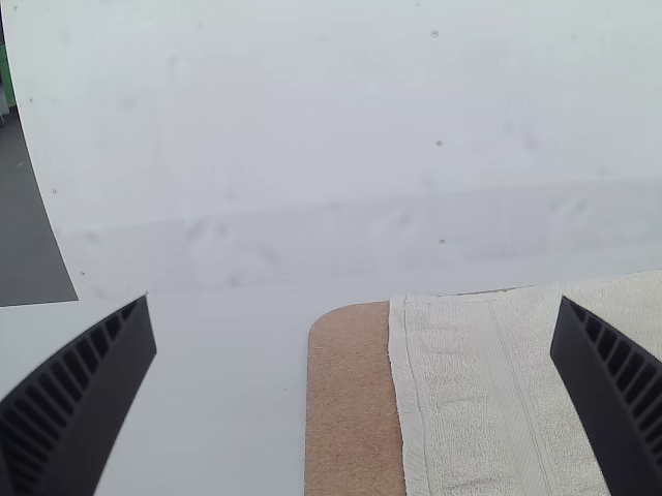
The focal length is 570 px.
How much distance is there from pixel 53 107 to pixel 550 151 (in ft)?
2.281

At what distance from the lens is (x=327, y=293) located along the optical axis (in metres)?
0.482

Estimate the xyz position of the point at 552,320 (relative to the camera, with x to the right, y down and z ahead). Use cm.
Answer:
(15.3, 4.9, 42.0)

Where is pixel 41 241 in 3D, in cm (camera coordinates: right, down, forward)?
(-142.6, -7.6, 221.8)

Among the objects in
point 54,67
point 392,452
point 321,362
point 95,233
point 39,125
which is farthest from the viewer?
point 95,233

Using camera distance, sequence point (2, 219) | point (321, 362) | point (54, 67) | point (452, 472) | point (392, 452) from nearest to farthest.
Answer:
1. point (452, 472)
2. point (392, 452)
3. point (321, 362)
4. point (54, 67)
5. point (2, 219)

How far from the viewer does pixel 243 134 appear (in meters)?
0.708

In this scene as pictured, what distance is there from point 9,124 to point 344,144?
15.096 feet

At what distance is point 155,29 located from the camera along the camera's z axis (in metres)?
0.616

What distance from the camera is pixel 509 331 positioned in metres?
0.417

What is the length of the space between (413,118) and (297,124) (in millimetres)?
147

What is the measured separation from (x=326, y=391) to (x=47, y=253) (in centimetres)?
218.2

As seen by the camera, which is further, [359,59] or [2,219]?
[2,219]

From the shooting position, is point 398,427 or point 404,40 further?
point 404,40

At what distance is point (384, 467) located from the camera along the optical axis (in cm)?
32.4

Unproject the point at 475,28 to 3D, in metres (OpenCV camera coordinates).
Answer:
(0.146, -0.283, 0.638)

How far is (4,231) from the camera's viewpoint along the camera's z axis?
2358 millimetres

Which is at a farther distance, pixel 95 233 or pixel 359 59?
pixel 95 233

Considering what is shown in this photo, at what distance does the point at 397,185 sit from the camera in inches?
29.90

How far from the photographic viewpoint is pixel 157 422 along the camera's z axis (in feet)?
1.209

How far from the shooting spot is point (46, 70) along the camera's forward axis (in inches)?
24.64

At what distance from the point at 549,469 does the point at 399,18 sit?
0.531m

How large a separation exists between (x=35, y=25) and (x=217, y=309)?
1.599 ft
